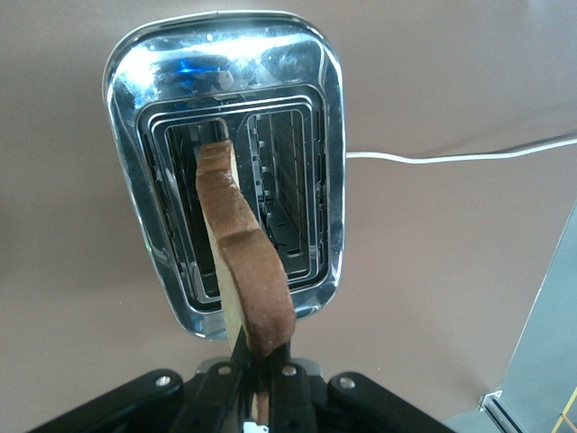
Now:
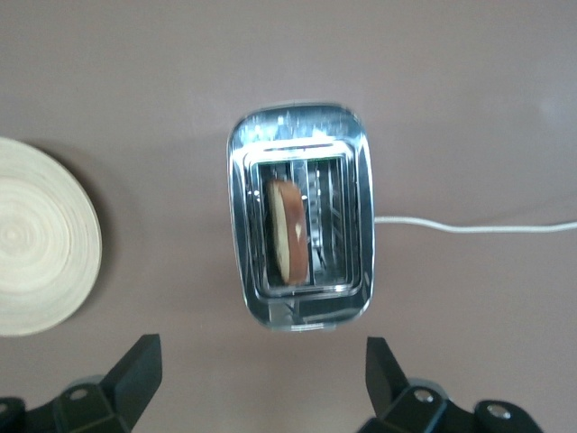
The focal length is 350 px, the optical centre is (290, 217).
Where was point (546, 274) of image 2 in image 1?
[494, 199]
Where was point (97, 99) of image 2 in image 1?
out of view
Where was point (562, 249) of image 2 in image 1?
[513, 173]
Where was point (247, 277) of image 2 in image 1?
[173, 289]
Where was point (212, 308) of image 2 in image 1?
[129, 280]
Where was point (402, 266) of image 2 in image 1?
[355, 207]
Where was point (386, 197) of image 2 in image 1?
hidden
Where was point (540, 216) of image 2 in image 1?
[500, 139]
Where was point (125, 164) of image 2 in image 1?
out of view
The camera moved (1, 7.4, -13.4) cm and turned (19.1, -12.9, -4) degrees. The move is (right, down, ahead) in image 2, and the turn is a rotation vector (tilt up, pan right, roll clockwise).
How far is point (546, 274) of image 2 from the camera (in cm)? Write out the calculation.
Match in image 1: (494, 199)
Lens distortion: small
Without the rotation = (494, 199) rotated by (-19.1, 12.9, 4) degrees = (630, 349)
Shift in x = 630 - 546 = 84 px
Pixels from centre = 630 - 290 = 340 px
Depth = (focal length × move right - pixels from centre × move ahead) / shift = (350 × 1 - 340 × (-13.4)) / 84 = (350 - (-4556)) / 84 = 4906 / 84 = 58.4 cm
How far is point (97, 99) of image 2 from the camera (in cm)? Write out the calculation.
Match in image 1: out of view, so can't triangulate
Estimated depth ≈ 52.4 cm
